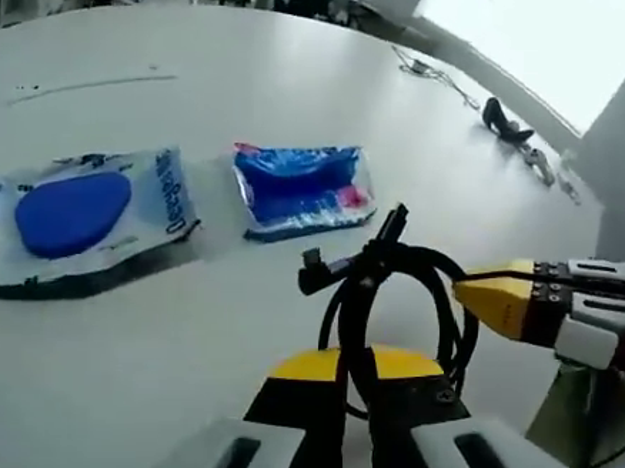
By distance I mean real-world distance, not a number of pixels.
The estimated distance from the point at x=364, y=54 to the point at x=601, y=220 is 105 cm.
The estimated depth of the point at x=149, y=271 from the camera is 19 cm.
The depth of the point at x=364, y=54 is 75 cm.
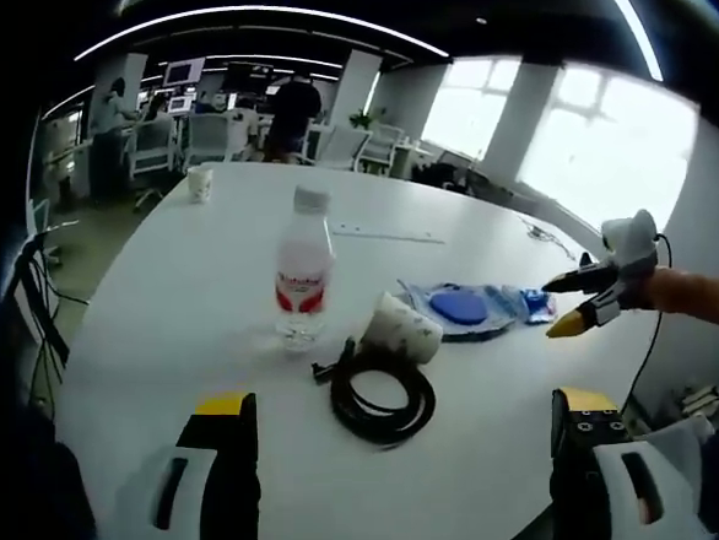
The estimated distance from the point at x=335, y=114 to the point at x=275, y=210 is 541 cm.
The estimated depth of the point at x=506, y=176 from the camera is 258 cm.
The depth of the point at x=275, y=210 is 58 cm.
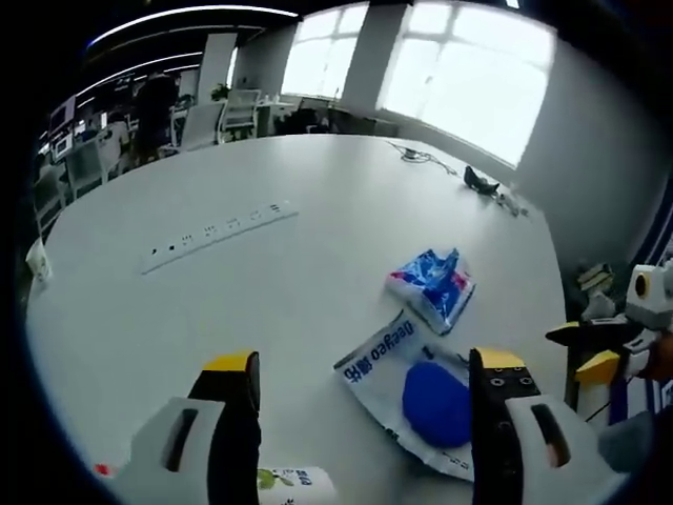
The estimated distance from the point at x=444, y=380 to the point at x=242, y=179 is 54 cm.
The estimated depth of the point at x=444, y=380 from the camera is 19 cm.
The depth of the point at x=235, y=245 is 29 cm.
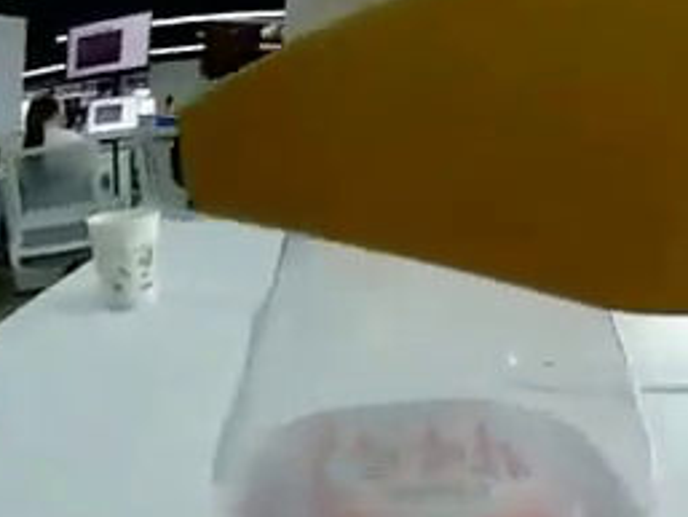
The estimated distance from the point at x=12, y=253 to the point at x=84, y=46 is 134 cm.
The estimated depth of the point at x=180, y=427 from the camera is 30 cm.
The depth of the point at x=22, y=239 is 239 cm.
